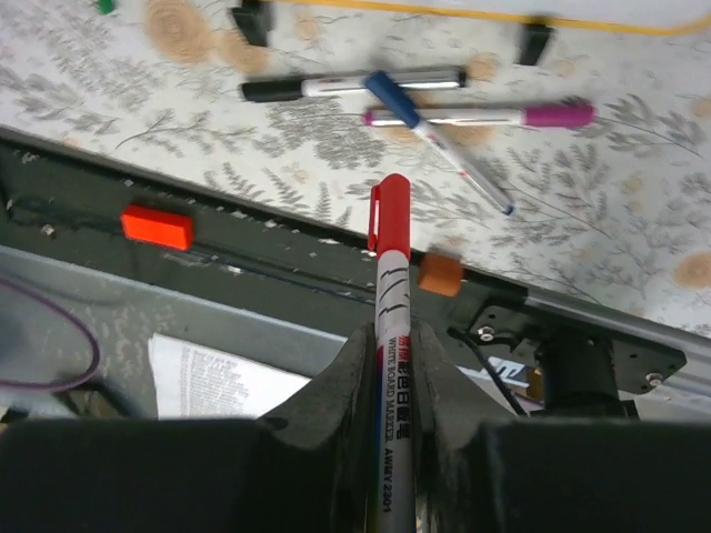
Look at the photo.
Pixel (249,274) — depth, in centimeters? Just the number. 43.8
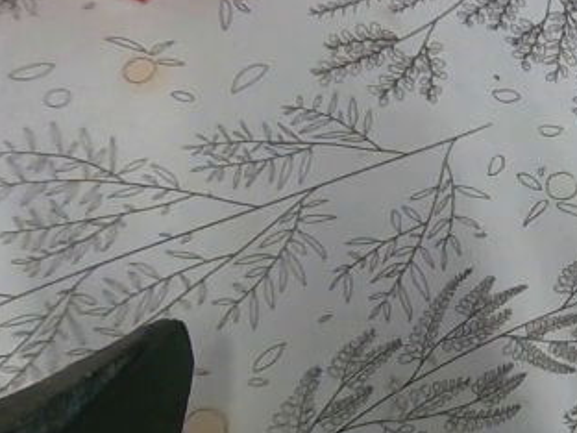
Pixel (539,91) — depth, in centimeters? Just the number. 20.8
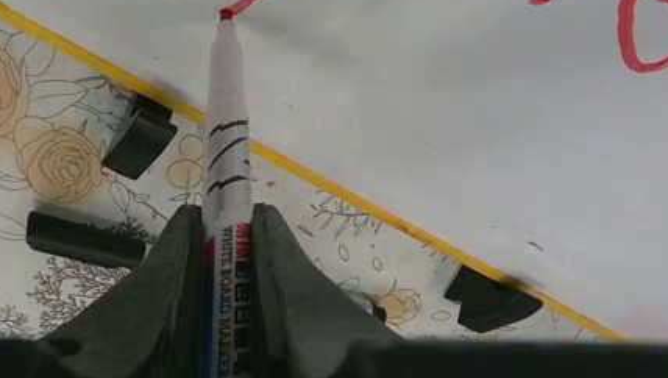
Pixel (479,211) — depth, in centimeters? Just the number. 23.3
